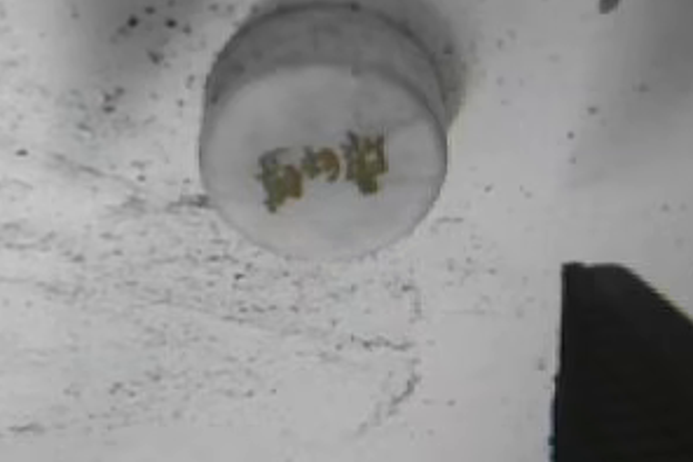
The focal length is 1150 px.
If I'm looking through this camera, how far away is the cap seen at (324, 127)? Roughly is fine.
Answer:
Depth: 0.13 meters.
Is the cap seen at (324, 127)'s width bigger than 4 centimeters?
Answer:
no
